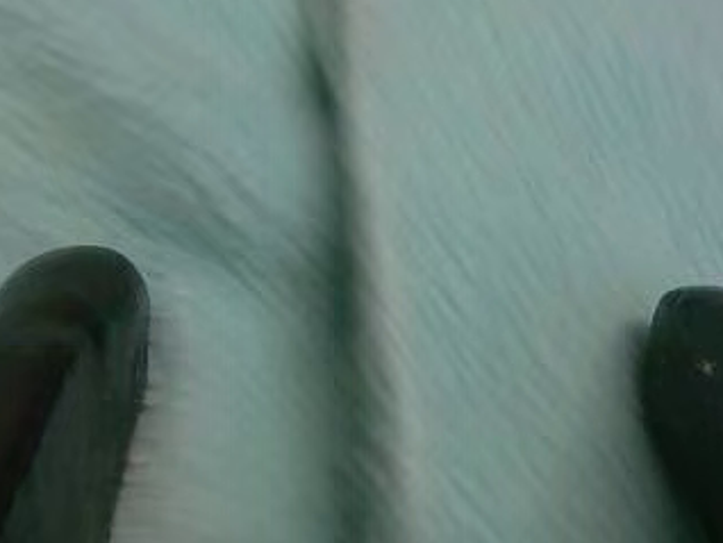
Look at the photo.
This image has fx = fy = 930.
What depth does the camera see the spot at pixel <421, 185> at?
[A] 10.5 cm [B] 16.4 cm

A

What depth does the camera see the spot at pixel <148, 87> at?
[A] 10.3 cm [B] 19.6 cm [C] 2.8 cm [D] 5.4 cm

A

What depth does the camera see the spot at pixel <5, 19> at?
[A] 6.6 cm [B] 10.1 cm

B

What depth does the camera see the spot at pixel <392, 496> at?
[A] 14.1 cm [B] 5.8 cm [C] 3.7 cm [D] 9.0 cm

D

What depth does the camera see the spot at pixel <628, 128> at?
[A] 6.0 cm [B] 11.8 cm [C] 3.1 cm

B

